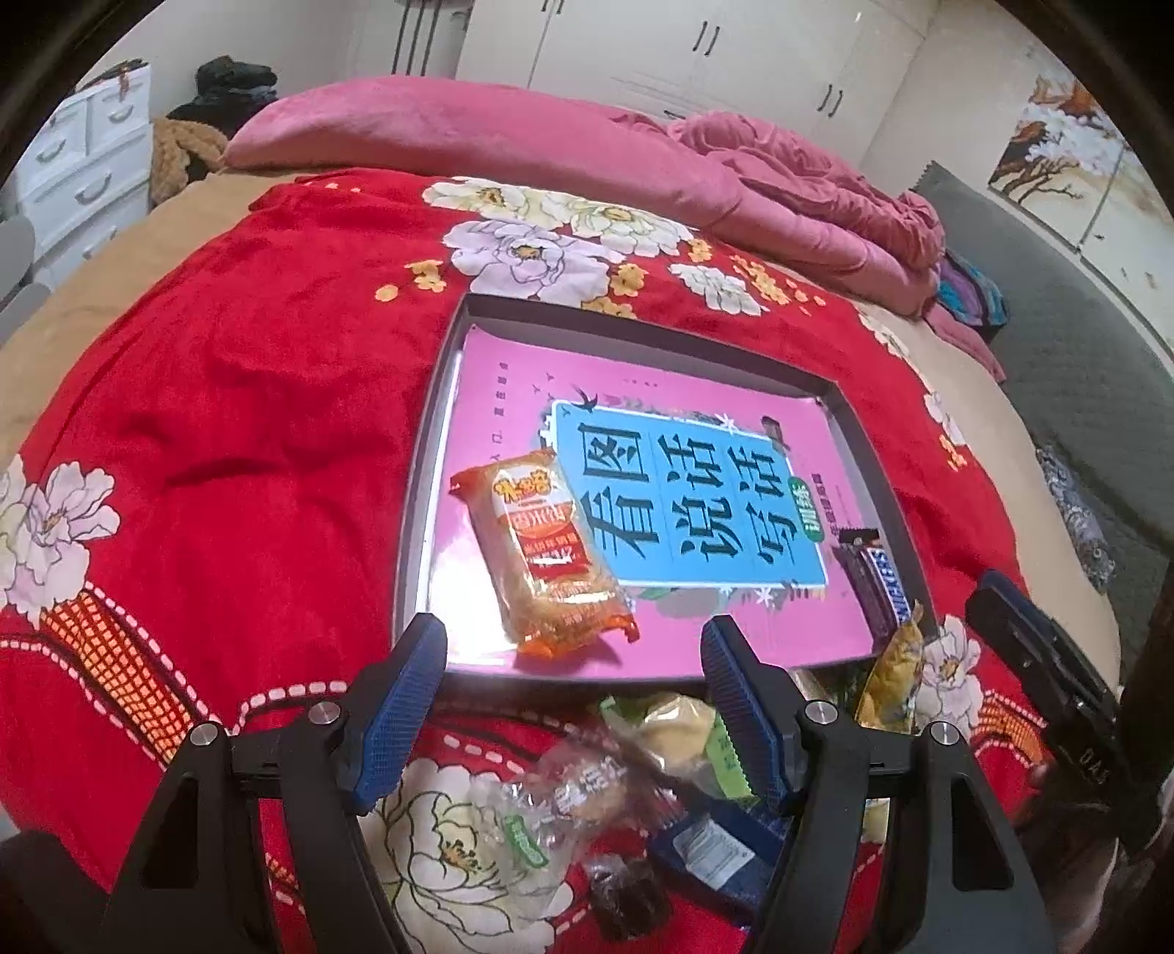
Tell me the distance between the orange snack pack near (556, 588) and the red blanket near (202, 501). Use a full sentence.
A string stretched from the orange snack pack near (556, 588) to the red blanket near (202, 501) would measure 18.7 centimeters.
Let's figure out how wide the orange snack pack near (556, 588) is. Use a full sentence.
From the image, the width of the orange snack pack near (556, 588) is estimated at 4.5 centimeters.
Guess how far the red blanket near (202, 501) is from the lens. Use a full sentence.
Relative to the camera, the red blanket near (202, 501) sits at a depth of 17.3 centimeters.
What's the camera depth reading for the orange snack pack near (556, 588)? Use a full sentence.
The camera sees the orange snack pack near (556, 588) at a depth of 17.3 centimeters.
